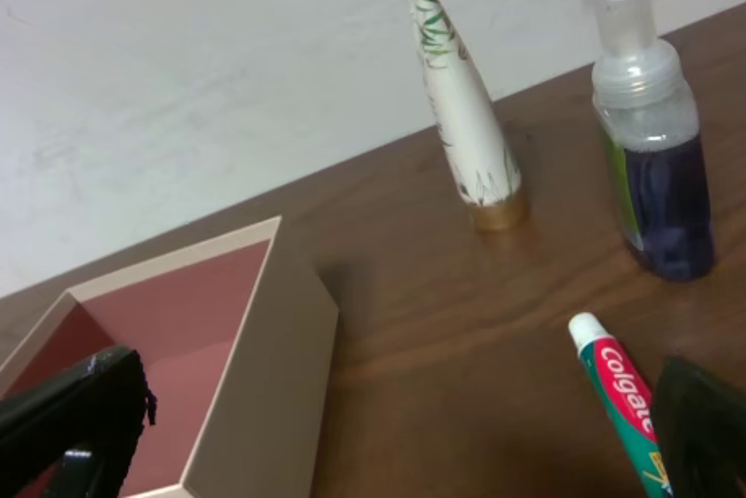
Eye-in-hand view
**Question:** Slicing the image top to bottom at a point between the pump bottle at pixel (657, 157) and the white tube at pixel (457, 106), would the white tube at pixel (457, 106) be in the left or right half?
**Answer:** left

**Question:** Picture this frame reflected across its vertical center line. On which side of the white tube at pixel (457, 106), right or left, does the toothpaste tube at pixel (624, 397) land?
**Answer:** left

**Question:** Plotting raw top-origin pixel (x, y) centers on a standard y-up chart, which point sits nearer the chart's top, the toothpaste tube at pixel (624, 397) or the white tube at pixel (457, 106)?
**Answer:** the toothpaste tube

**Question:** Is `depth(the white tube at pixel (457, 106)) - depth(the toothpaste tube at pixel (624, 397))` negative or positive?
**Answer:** positive

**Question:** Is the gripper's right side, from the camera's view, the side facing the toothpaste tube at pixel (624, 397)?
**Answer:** yes

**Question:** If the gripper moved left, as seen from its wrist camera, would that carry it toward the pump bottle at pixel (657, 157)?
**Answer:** no

